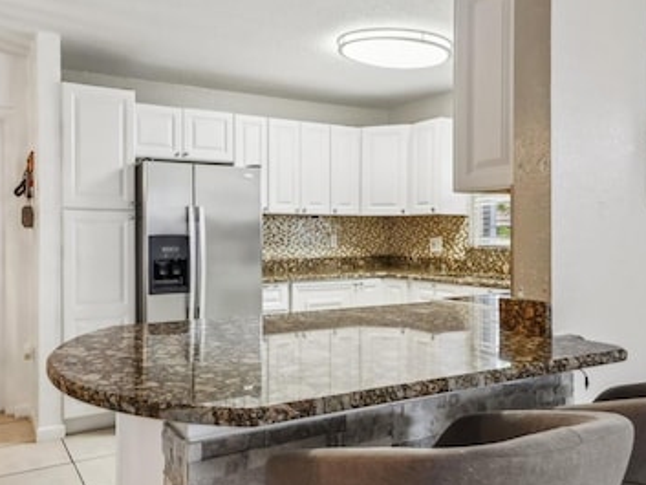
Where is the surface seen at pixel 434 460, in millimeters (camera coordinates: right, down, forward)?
(156, 318, 831)

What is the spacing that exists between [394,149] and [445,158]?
1.49 feet

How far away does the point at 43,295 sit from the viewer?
315cm

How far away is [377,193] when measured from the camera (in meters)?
5.06

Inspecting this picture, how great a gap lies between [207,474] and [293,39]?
2.95m

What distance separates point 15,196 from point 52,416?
1510 millimetres

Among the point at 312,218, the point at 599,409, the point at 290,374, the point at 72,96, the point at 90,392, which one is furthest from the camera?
the point at 312,218

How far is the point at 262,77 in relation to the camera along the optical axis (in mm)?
4341

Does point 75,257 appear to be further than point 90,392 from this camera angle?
Yes

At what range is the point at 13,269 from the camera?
3.49 metres

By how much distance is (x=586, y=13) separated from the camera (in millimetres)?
1857

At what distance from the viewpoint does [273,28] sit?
3.29 metres

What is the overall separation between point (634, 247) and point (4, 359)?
144 inches

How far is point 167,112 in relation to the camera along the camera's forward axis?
3834 millimetres

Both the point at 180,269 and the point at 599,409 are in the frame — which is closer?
the point at 599,409

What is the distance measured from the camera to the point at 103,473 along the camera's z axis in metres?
2.73

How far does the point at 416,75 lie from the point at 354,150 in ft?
2.74

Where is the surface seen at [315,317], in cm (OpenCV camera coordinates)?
(-4, 26, 191)

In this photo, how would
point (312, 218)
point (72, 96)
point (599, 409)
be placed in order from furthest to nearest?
point (312, 218) > point (72, 96) > point (599, 409)

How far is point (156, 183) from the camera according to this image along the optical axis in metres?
3.46

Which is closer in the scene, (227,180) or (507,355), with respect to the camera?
(507,355)

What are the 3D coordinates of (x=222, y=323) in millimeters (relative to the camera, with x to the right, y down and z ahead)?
(-332, 261, 1739)

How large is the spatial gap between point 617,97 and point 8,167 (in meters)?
3.46
